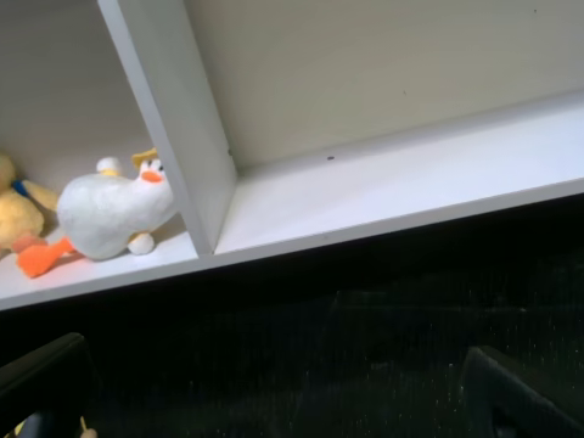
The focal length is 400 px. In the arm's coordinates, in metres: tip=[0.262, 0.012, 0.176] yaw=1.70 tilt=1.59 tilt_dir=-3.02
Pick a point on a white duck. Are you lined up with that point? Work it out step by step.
White duck: pixel (114, 207)
Where the gripper would land if lowered vertically: below the image
Offset right in the image ≈ -0.159 m
Offset up in the image ≈ 0.226 m
Image right, in the arm's axes = (cos(yaw), sin(yaw)) = (cos(1.70), sin(1.70)) = (-0.129, 0.992)
Image up, in the arm's axes = (-sin(yaw), cos(yaw)) = (-0.992, -0.129)
Move = offset right × image right + offset up × image up = -0.159 × (-0.129, 0.992) + 0.226 × (-0.992, -0.129) = (-0.204, -0.187) m
Target = tip + move = (0.262, 0.012) + (-0.204, -0.187) = (0.058, -0.175) m
Distance to move = √((-0.204)² + (-0.187)²) = 0.277 m
Lined up (within 0.02 m)? 0.277 ≥ 0.02, so no
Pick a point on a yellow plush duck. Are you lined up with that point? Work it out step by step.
Yellow plush duck: pixel (0, 212)
Where the gripper would land if lowered vertically: below the image
Offset right in the image ≈ -0.318 m
Offset up in the image ≈ 0.291 m
Image right, in the arm's axes = (cos(yaw), sin(yaw)) = (cos(1.70), sin(1.70)) = (-0.129, 0.992)
Image up, in the arm's axes = (-sin(yaw), cos(yaw)) = (-0.992, -0.129)
Move = offset right × image right + offset up × image up = -0.318 × (-0.129, 0.992) + 0.291 × (-0.992, -0.129) = (-0.248, -0.353) m
Target = tip + move = (0.262, 0.012) + (-0.248, -0.353) = (0.014, -0.341) m
Distance to move = √((-0.248)² + (-0.353)²) = 0.431 m
Lined up (within 0.02 m)? 0.431 ≥ 0.02, so no
